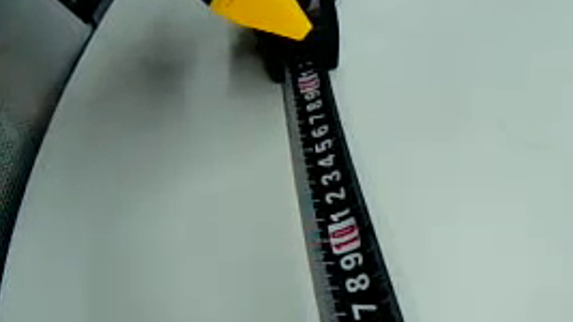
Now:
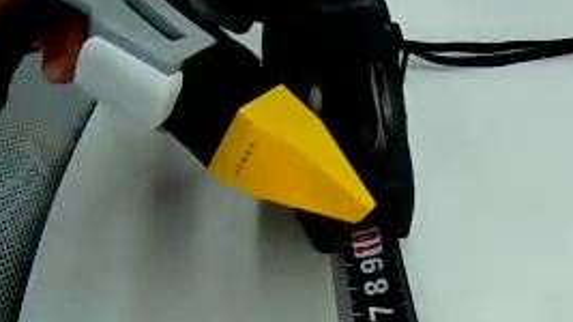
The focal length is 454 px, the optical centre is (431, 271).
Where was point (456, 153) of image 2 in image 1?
[378, 27]
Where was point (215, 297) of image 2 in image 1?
[203, 120]
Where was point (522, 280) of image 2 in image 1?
[422, 86]
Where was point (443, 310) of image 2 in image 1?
[366, 104]
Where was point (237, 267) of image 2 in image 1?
[219, 102]
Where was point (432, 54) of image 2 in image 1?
out of view
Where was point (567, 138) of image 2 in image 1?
[462, 16]
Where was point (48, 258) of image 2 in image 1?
[60, 134]
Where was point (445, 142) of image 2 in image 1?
[371, 23]
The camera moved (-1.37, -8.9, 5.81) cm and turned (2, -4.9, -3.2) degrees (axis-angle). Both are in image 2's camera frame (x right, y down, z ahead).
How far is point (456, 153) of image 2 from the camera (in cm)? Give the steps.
Match in image 1: (378, 27)
Lens distortion: too large to triangulate
Depth ≈ 19.8 cm
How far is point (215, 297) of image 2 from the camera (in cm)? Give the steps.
Match in image 1: (203, 120)
Lens distortion: too large to triangulate
Depth ≈ 16.4 cm
